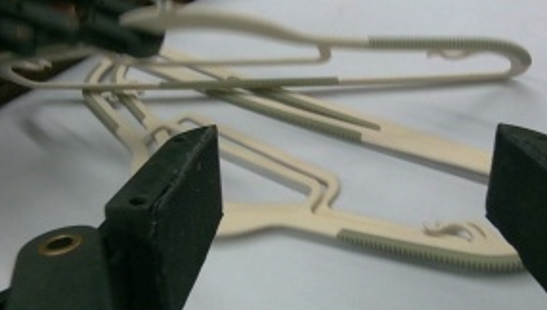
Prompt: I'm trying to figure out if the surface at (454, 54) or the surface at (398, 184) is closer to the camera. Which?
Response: The surface at (398, 184).

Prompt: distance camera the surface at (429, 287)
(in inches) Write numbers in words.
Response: Eight inches.

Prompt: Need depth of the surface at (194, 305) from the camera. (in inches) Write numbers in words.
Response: Nine inches.

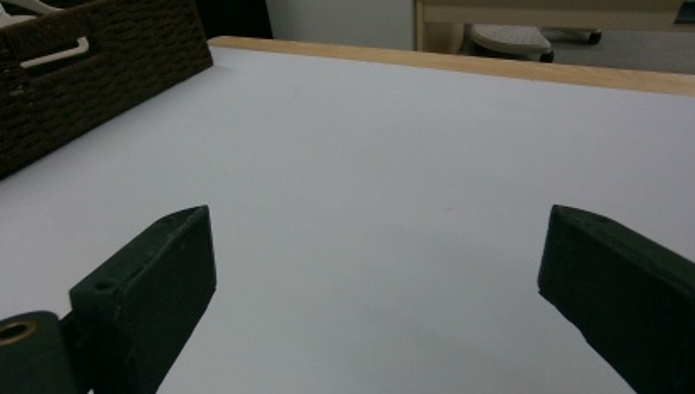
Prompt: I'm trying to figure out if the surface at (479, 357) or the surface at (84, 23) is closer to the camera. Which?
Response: The surface at (479, 357).

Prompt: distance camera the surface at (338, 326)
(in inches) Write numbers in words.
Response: Eight inches.

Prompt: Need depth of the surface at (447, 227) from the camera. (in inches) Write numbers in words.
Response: Ten inches.

